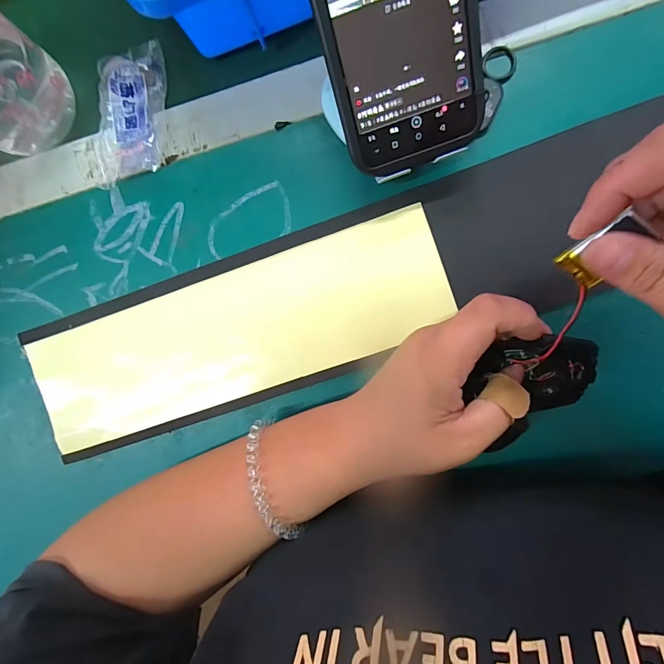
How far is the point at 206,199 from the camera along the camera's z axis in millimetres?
276

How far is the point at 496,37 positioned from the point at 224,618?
39.3cm

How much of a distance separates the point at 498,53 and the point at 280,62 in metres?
0.16

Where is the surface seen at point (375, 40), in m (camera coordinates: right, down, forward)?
(0.024, -0.157, 0.201)

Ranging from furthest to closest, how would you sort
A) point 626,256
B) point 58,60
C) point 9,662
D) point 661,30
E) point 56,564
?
point 58,60, point 661,30, point 56,564, point 9,662, point 626,256

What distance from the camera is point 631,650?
13.9 centimetres

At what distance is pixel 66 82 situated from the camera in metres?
0.29

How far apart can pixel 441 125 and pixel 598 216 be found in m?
0.12

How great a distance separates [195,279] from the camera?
0.28m

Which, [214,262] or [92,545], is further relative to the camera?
[214,262]

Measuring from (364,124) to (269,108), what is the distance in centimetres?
9.1

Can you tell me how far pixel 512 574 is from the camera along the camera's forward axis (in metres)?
0.18

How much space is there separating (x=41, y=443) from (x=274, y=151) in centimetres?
29.3

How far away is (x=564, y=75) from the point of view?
0.25 m

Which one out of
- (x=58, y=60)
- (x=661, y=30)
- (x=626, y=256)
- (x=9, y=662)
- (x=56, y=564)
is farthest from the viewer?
(x=58, y=60)

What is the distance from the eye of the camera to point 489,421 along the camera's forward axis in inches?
7.41

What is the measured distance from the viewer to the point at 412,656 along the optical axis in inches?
6.06

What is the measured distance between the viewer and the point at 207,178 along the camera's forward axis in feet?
0.91

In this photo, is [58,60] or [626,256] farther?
[58,60]

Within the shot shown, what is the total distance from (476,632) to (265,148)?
30.9cm

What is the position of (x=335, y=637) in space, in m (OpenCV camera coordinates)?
(0.001, 0.132, 0.160)

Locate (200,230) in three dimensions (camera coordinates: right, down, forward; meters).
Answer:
(-0.098, -0.075, 0.277)

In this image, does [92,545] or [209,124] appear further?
[209,124]
